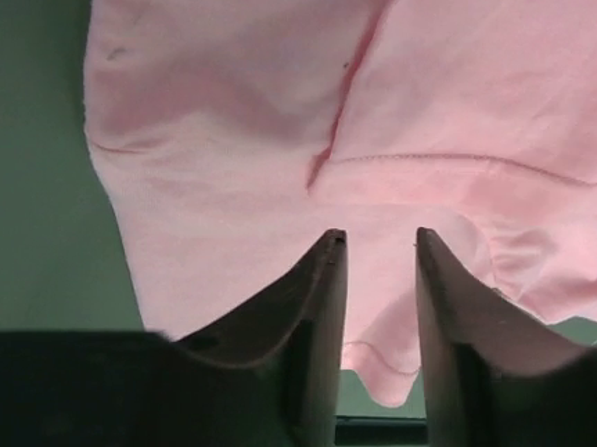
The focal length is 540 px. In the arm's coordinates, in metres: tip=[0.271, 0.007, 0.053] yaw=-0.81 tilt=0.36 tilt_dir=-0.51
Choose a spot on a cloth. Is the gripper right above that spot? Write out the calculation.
Cloth: pixel (529, 49)
Going straight down, the gripper lands at: (339, 151)
Offset right in the image ≈ 0.062 m
Offset up in the image ≈ 0.028 m
Image right, in the arm's axes = (cos(yaw), sin(yaw)) = (cos(-0.81), sin(-0.81)) = (0.689, -0.724)
Image up, in the arm's axes = (-sin(yaw), cos(yaw)) = (0.724, 0.689)
Move = offset right × image right + offset up × image up = 0.062 × (0.689, -0.724) + 0.028 × (0.724, 0.689) = (0.063, -0.026) m
Target = tip + move = (0.271, 0.007) + (0.063, -0.026) = (0.334, -0.019) m
Length of the move = √(0.063² + (-0.026)²) = 0.068 m
Lined up (within 0.02 m)? 0.068 ≥ 0.02, so no
